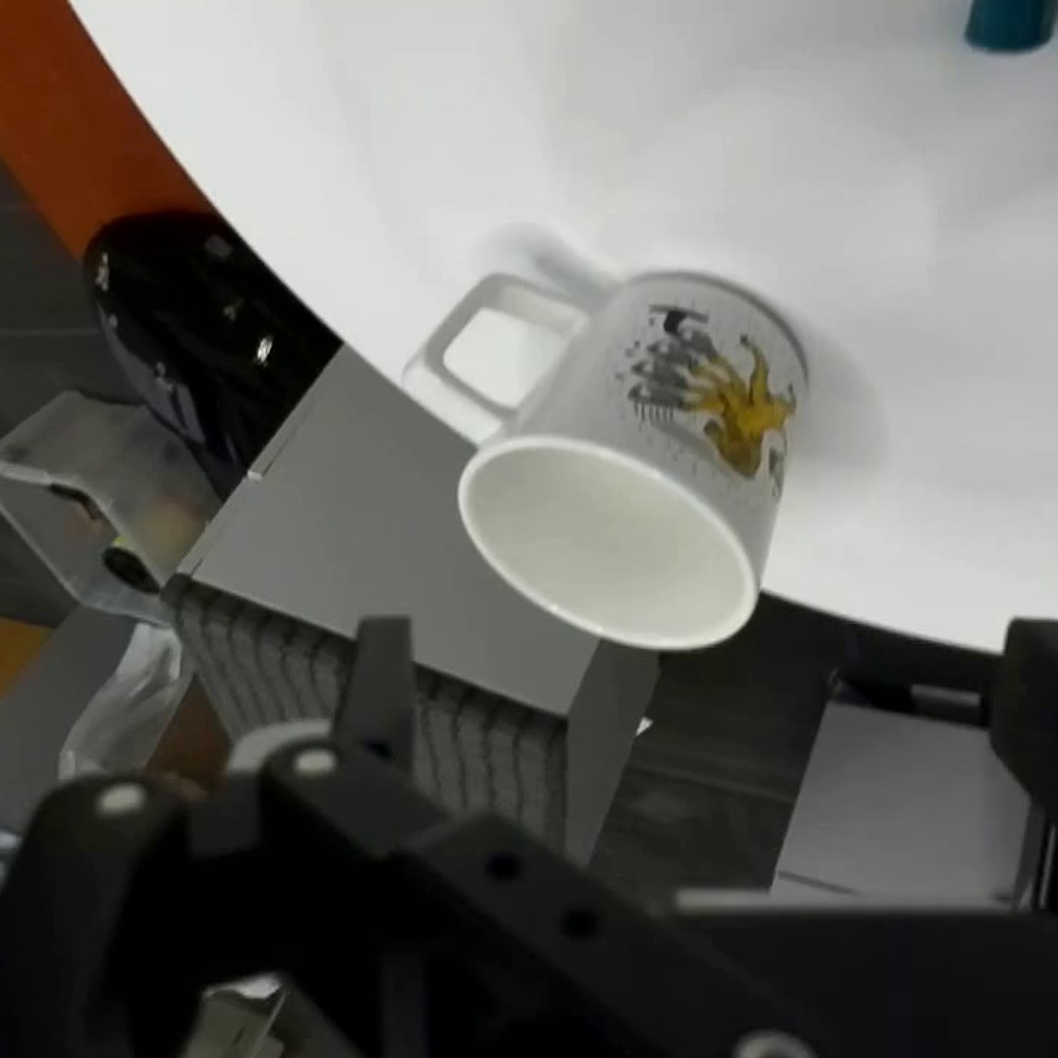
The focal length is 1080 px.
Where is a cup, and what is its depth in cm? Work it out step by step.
Pixel: (610, 492)
Edge pixels: (551, 611), (630, 280)
Apparent size = sqrt((630 - 551)**2 + (611 - 280)**2) = 340 px
True size ~ 10.8 cm
Distance from the camera = focal length * true size / apparent size = 1080 * 10.8 / 340 = 34.3 cm
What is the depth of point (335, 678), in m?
1.153
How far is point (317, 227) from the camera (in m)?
0.395
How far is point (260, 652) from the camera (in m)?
1.190
